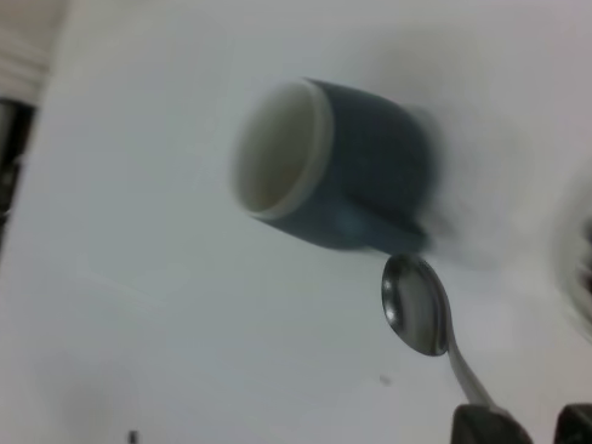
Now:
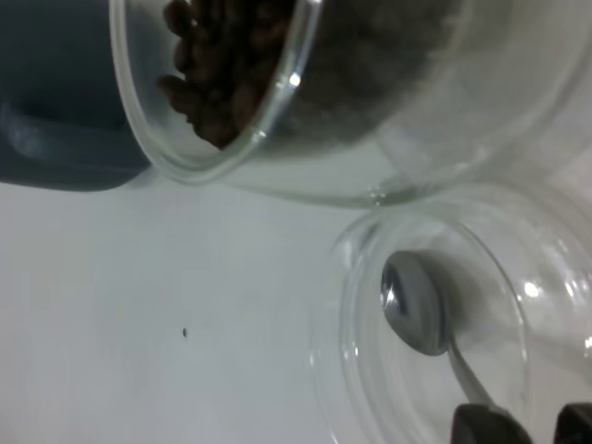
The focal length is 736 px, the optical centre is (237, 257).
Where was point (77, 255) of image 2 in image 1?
[254, 276]
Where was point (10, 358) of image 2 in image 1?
[120, 328]
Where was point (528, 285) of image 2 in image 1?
out of view
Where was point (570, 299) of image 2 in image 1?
out of view
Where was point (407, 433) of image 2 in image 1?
out of view
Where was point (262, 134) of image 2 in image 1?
out of view
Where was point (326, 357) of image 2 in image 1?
out of view
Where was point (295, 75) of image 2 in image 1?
out of view
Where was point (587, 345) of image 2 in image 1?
out of view
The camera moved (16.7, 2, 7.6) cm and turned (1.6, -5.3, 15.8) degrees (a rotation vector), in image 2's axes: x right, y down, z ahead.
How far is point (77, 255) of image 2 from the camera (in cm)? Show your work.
Same point in image 1: (254, 276)
Lens distortion: small
With the camera's turn undone = (254, 276) rotated by (-1.6, 5.3, -15.8) degrees = (329, 282)
Disparity in x = 329 - 77 = 252 px
Pixels from centre = 329 - 237 = 92 px
Depth = (focal length * move right - pixels from centre * move ahead) / disparity = (736 * 16.7 - 92 * 7.6) / 252 = (12291.2 - 699.2) / 252 = 11592 / 252 = 46.0 cm
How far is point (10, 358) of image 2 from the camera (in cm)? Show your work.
Same point in image 1: (120, 328)
Lens distortion: small
With the camera's turn undone = (120, 328) rotated by (-1.6, 5.3, -15.8) degrees = (214, 368)
Disparity in x = 214 - 10 = 204 px
Pixels from centre = 214 - 237 = -23 px
Depth = (focal length * move right - pixels from centre * move ahead) / disparity = (736 * 16.7 - (-23) * 7.6) / 204 = (12291.2 - (-174.8)) / 204 = 12466 / 204 = 61.1 cm
